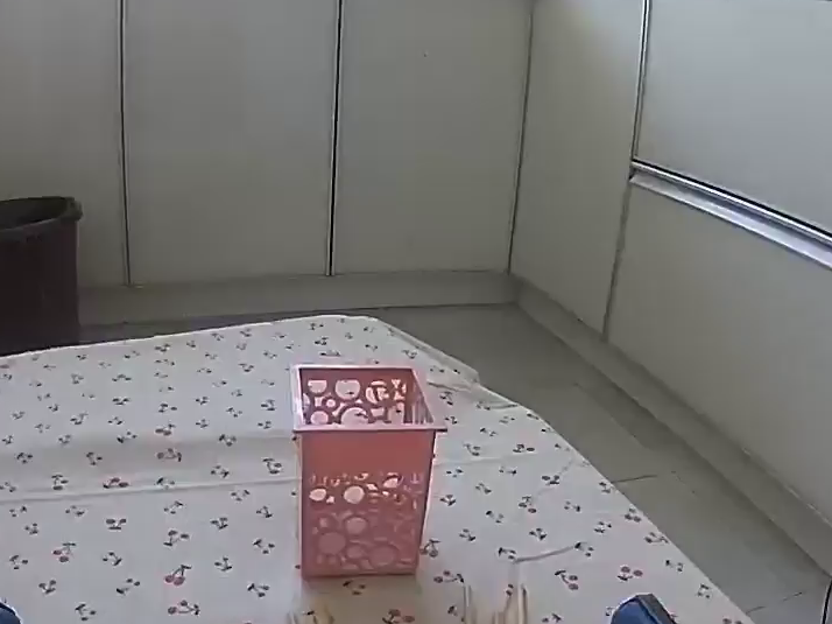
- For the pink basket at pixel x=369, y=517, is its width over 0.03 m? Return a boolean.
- True
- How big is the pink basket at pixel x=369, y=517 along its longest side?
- 0.120 m.
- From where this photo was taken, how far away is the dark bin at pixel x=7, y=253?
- 1.002 m.
